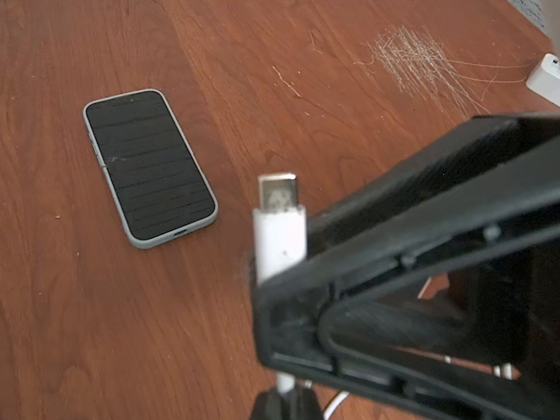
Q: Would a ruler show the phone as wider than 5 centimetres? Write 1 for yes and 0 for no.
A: 1
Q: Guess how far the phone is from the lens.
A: 33.3 centimetres
